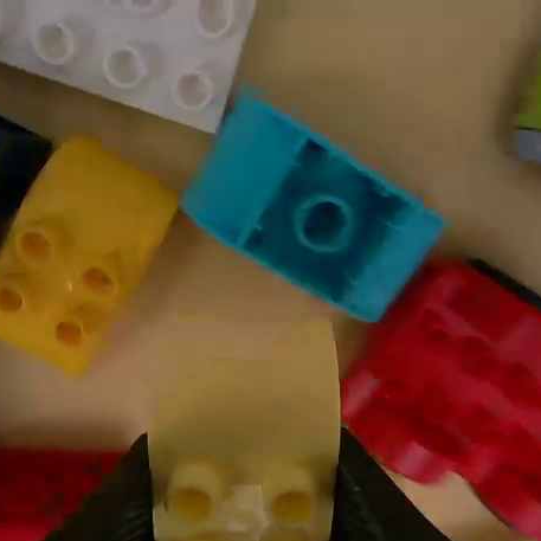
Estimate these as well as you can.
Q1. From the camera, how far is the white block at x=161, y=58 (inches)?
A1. 4.2 in.

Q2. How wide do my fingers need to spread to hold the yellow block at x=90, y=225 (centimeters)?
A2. 3.2 cm.

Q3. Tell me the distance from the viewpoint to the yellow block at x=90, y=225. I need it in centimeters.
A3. 11.2 cm.

